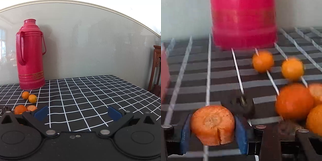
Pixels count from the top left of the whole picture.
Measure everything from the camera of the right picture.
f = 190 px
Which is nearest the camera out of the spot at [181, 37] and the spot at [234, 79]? spot at [234, 79]
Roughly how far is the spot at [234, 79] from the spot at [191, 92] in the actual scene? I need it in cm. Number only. 6.7
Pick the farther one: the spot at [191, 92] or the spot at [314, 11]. spot at [314, 11]
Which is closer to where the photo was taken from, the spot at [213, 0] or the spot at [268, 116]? spot at [268, 116]
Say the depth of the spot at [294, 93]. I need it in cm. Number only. 19.5
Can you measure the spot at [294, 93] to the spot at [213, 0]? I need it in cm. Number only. 27.1
